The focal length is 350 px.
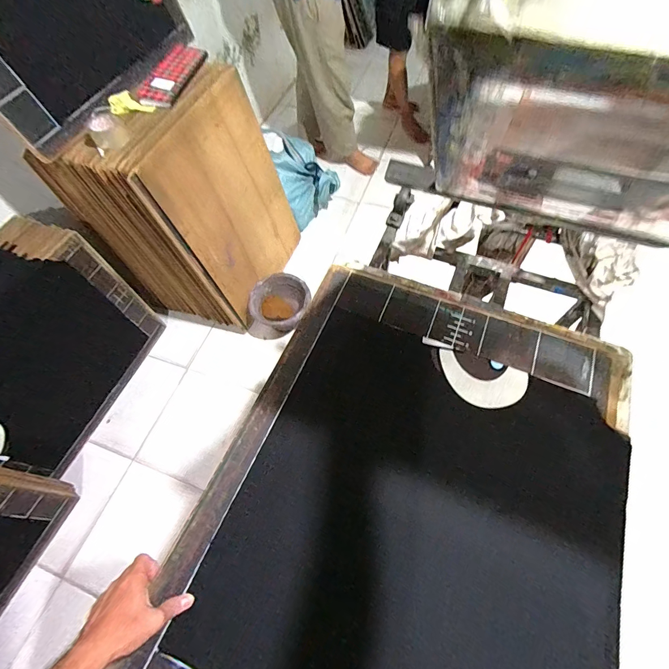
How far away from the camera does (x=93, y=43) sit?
103.2 centimetres

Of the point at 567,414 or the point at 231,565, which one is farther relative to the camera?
the point at 567,414

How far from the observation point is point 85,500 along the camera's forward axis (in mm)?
1314

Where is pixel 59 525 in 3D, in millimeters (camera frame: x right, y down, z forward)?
(-973, 676, 1255)

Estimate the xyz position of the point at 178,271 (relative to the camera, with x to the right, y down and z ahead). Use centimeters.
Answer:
(-64.5, -26.0, 146.1)

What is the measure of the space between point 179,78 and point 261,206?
19.62 inches

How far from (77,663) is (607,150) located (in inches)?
29.09

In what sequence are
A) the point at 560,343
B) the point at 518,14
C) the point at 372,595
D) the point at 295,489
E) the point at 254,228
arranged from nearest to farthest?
the point at 518,14
the point at 372,595
the point at 295,489
the point at 560,343
the point at 254,228

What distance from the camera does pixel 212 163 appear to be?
123.0cm

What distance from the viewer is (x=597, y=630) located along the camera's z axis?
487 millimetres

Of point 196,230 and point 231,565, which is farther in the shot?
point 196,230

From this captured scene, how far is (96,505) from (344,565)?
3.998 feet

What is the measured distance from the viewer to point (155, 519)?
134.8 centimetres

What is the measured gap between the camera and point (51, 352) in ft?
4.125

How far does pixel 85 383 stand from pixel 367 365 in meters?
1.276

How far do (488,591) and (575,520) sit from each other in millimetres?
179

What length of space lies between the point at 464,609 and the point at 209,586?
369mm

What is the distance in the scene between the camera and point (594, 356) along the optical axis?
673 millimetres

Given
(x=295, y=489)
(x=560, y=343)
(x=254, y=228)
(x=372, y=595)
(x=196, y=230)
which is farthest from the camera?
(x=254, y=228)

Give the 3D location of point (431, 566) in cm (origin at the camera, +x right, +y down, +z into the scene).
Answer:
(14.3, 34.4, 52.7)

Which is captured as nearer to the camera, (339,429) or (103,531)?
(339,429)

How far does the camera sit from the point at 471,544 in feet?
1.782

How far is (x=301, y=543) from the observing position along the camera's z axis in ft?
1.811
